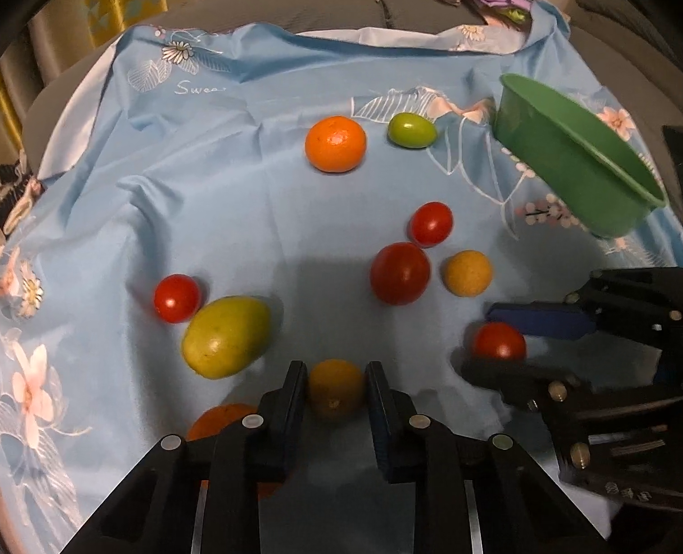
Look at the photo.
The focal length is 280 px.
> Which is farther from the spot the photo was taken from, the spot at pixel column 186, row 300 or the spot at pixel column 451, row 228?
the spot at pixel column 451, row 228
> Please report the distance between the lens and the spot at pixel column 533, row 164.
~17.1 cm
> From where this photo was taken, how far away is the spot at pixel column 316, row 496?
~9.3 cm
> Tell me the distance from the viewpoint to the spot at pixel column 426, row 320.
~14.0 cm
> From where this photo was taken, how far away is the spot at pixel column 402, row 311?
~14.3 cm
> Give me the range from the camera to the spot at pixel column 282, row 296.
~14.9 cm
